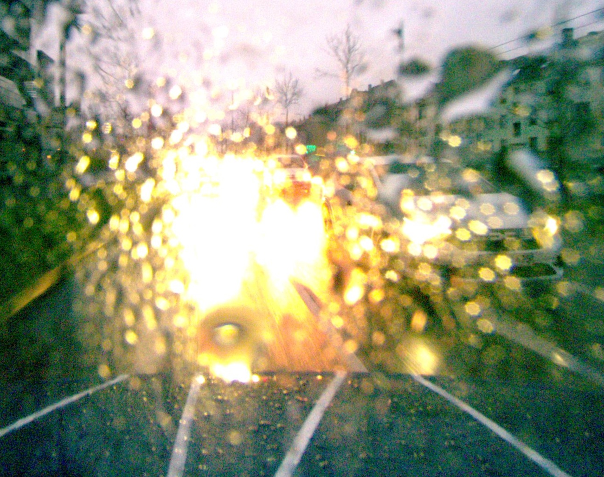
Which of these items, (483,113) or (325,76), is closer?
(325,76)

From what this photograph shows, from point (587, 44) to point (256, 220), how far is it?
55.2 metres

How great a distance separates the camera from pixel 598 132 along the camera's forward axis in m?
48.4

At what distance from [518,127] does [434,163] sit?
36.1 ft

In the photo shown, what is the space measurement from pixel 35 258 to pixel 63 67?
38987 millimetres

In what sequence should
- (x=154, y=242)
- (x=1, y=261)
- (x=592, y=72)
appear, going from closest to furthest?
(x=1, y=261)
(x=154, y=242)
(x=592, y=72)

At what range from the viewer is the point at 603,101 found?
47.4m

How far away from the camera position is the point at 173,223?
1067 centimetres

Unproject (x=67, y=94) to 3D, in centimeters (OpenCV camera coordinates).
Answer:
(-2302, -1372, 3592)

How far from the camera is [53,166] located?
32.0 metres

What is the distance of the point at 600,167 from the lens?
1400 inches

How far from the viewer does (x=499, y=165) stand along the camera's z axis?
4482cm

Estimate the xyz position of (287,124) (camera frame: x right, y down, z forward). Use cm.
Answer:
(-142, -940, 3465)

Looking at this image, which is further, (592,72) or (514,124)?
(514,124)

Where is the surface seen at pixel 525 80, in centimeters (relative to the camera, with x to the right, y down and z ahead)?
(2545, -1908, 5543)

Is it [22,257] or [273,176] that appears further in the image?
[273,176]

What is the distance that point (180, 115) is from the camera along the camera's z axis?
2545 centimetres

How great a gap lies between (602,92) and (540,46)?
27.4m

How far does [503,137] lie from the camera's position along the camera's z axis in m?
60.3

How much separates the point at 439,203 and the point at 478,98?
64203 mm

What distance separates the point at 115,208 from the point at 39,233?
389cm

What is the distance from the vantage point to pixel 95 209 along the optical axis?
36.1 ft

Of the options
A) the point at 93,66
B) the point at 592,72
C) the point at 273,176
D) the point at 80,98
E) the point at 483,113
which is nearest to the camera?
the point at 93,66
